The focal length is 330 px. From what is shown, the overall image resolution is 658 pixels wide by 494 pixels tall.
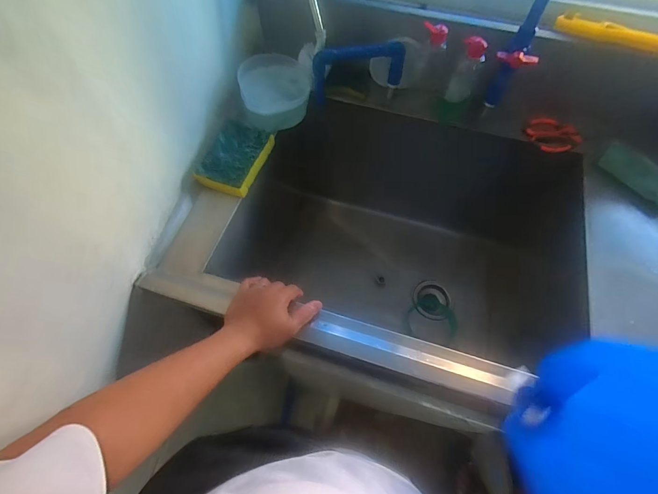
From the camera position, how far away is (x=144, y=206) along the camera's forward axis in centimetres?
50.7

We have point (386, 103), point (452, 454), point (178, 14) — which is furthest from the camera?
point (452, 454)

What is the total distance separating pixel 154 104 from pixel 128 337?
1.163 feet

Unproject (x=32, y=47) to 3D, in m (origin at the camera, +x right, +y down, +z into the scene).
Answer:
(-0.279, -0.187, 0.314)

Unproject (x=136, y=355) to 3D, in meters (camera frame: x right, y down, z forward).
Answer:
(-0.315, 0.177, 0.548)

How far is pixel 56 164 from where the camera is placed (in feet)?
1.151

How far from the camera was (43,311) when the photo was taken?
36.1cm

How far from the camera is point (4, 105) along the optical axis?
286 mm

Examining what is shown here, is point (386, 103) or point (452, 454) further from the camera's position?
point (452, 454)

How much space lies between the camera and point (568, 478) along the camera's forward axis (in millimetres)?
349

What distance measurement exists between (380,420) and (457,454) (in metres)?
0.273

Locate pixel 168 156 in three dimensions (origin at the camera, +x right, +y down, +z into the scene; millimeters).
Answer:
(-255, -143, 532)

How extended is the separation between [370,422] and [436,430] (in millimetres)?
231

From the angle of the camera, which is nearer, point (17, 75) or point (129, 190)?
point (17, 75)

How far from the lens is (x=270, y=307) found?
459 millimetres

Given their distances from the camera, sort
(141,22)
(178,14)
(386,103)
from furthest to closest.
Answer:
(386,103) → (178,14) → (141,22)

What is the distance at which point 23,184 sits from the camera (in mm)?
307

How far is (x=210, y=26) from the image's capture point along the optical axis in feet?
1.932

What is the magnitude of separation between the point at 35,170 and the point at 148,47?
0.240 metres

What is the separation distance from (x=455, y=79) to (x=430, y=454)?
1.173 m

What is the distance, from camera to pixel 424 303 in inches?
35.77

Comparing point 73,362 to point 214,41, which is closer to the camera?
point 73,362

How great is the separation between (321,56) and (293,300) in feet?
1.477
